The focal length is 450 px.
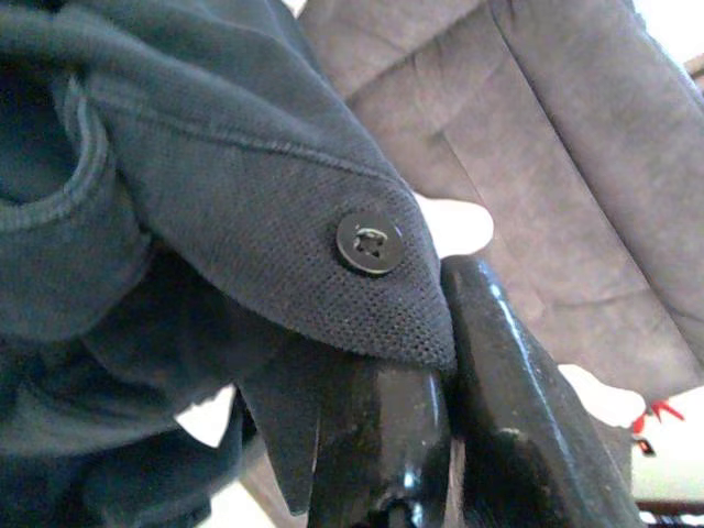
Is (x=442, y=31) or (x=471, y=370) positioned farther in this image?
(x=442, y=31)

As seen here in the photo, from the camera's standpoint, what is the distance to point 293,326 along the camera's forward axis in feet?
0.209

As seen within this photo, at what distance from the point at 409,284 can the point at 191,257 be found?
3.5 cm

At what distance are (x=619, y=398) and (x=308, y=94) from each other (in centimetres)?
108.1

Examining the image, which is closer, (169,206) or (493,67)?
(169,206)

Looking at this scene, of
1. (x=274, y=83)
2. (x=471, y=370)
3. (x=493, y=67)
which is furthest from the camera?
(x=493, y=67)

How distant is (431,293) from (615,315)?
3.234 feet

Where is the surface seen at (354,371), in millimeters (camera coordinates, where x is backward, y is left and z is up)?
(-61, 0, -15)

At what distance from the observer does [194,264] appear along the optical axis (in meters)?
0.072

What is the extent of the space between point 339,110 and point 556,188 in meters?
0.850

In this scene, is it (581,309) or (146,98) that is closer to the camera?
(146,98)

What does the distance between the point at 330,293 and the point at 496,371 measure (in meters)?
0.025

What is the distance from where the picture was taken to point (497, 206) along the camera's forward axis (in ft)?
2.815

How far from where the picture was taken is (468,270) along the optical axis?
0.076 meters

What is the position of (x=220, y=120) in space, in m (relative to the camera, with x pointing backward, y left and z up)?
(-0.074, 0.022, 0.023)

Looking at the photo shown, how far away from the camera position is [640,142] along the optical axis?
790mm

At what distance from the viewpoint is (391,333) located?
0.060 meters

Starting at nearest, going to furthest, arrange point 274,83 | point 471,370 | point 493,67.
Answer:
point 471,370 < point 274,83 < point 493,67

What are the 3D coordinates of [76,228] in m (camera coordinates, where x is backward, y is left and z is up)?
(-0.070, 0.044, 0.005)

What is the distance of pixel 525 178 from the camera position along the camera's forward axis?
838mm

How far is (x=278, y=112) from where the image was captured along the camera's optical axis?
8.0 cm

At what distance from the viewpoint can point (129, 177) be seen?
74 mm

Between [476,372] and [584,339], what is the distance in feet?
3.259
